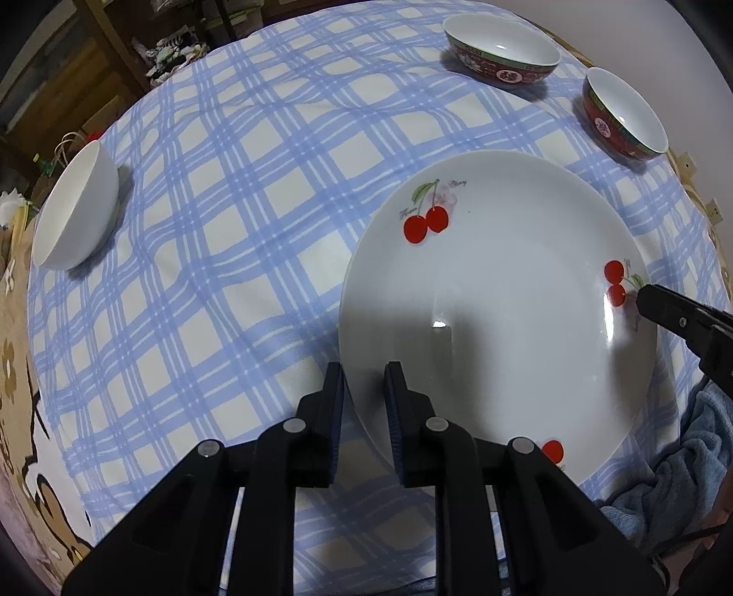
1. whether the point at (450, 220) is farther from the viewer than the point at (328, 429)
yes
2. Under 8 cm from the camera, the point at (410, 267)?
no
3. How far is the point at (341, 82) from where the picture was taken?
Around 18.1 cm.
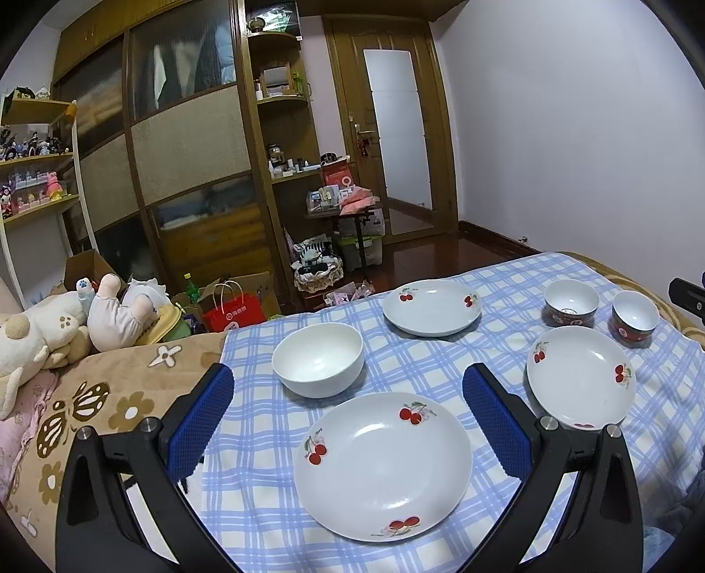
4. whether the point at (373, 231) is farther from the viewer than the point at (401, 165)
no
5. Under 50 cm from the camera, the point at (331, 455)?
yes
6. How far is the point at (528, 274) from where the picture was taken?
Around 51.7 cm.
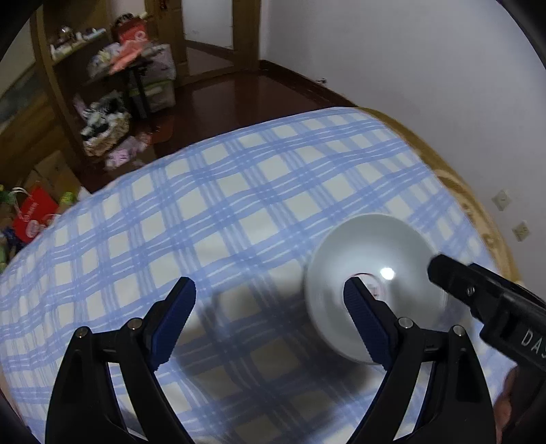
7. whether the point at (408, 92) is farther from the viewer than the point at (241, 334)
yes
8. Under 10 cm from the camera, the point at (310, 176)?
no
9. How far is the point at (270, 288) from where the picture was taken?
Around 17.3 cm.
